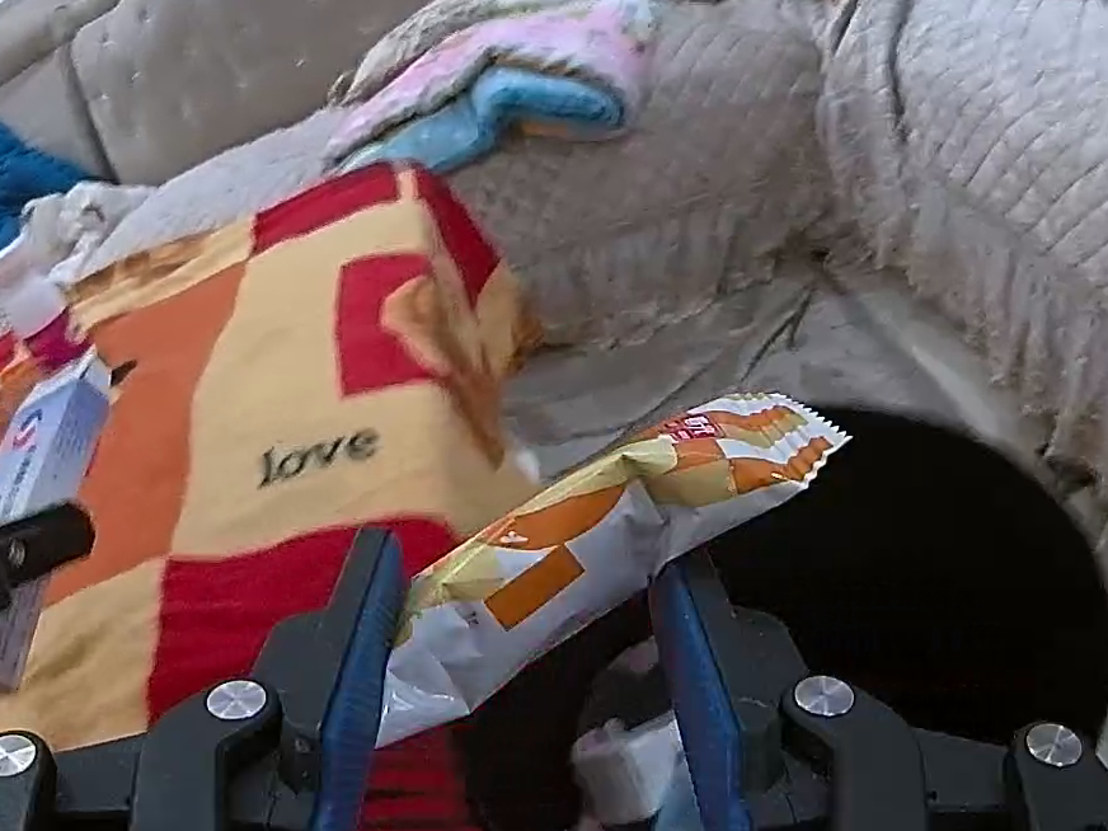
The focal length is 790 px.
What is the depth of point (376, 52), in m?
1.216
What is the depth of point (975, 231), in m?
0.779
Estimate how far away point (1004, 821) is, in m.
0.058
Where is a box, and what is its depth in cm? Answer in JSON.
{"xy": [50, 439], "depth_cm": 22.2}
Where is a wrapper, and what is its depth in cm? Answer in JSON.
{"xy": [594, 536], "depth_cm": 10.5}
